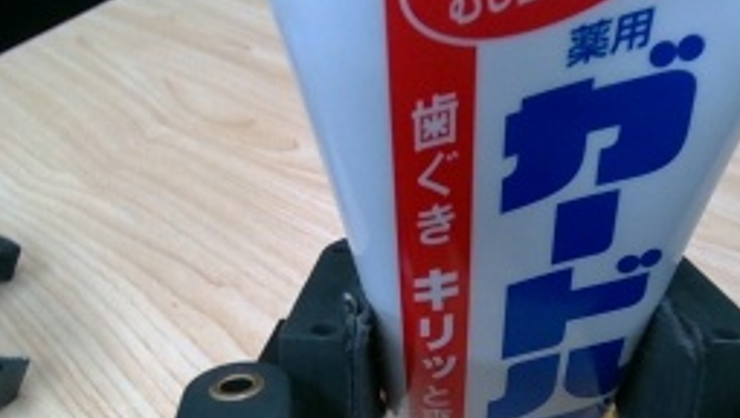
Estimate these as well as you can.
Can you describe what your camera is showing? A white tube with a red stripe and blue Japanese lettering sits between black gripper fingers above a light wooden surface.
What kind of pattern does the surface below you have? It has a light wood grain pattern.
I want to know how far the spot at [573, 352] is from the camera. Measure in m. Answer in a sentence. The spot at [573, 352] lies at roughly 0.078 metres from the camera.
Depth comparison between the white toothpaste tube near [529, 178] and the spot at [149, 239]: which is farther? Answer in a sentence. For the white toothpaste tube near [529, 178] versus the spot at [149, 239], the deeper object is the spot at [149, 239].
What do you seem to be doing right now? Gripping a tube
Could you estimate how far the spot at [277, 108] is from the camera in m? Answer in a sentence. The camera is separated from the spot at [277, 108] by 0.415 metres.
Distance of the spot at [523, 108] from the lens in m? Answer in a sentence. The spot at [523, 108] sits 0.055 metres from the camera.
